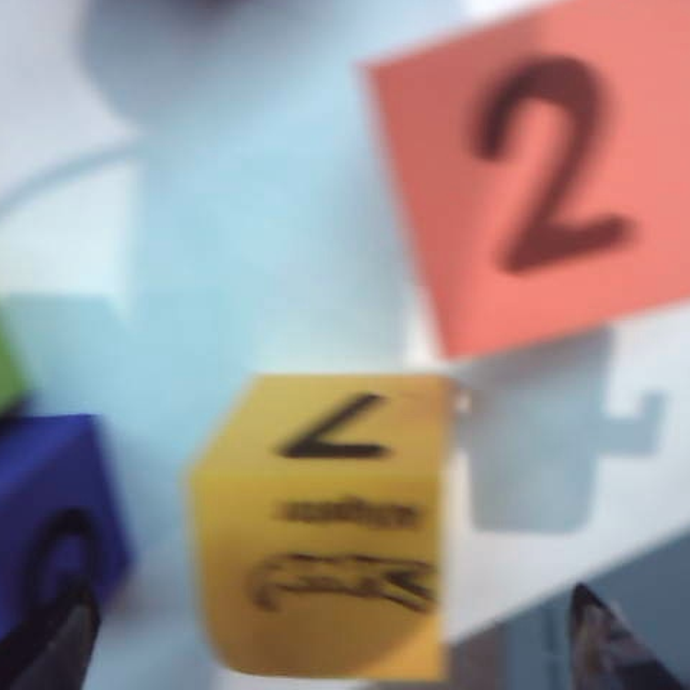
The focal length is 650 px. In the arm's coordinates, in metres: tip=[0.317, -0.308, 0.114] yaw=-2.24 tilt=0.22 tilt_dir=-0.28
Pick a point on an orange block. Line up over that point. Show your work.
Orange block: at (555, 133)
Going straight down, the gripper lands at: (355, 507)
Offset right in the image ≈ 0.029 m
Offset up in the image ≈ 0.066 m
Image right, in the arm's axes = (cos(yaw), sin(yaw)) = (cos(-2.24), sin(-2.24)) = (-0.620, -0.784)
Image up, in the arm's axes = (-sin(yaw), cos(yaw)) = (0.784, -0.620)
Move = offset right × image right + offset up × image up = 0.029 × (-0.620, -0.784) + 0.066 × (0.784, -0.620) = (0.034, -0.064) m
Goal = tip + move = (0.317, -0.308) + (0.034, -0.064) = (0.351, -0.372) m
Distance to move = √(0.034² + (-0.064)²) = 0.072 m
Already lined up (within 0.02 m)? 0.072 ≥ 0.02, so no
